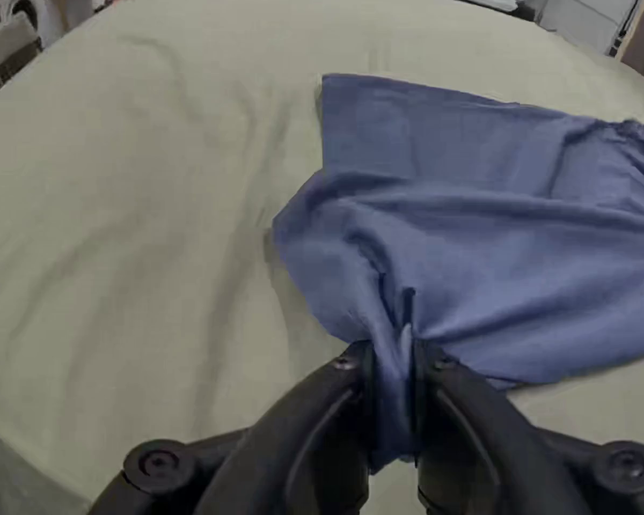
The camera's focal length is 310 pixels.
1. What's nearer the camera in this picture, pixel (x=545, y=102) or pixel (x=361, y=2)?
Pixel (x=545, y=102)
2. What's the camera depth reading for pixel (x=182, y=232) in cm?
Approximately 19.2 cm
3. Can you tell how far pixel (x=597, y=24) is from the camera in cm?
Approximately 128.6 cm
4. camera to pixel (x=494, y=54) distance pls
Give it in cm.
Approximately 38.5 cm
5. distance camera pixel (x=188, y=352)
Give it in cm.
Approximately 15.9 cm
